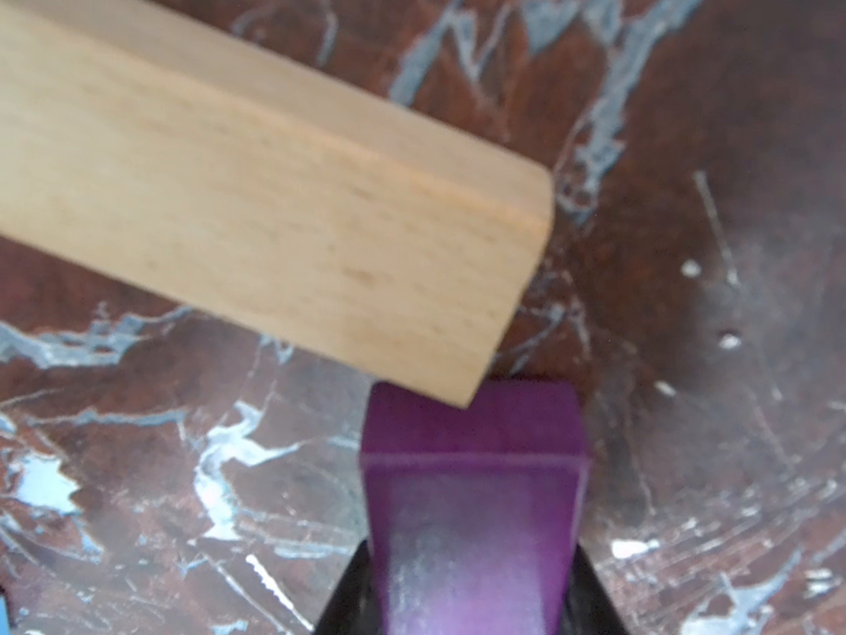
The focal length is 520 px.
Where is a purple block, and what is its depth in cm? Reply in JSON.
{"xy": [475, 478], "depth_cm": 6.6}
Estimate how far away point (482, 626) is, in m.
0.080
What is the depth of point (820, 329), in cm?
6.6
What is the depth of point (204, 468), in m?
0.098
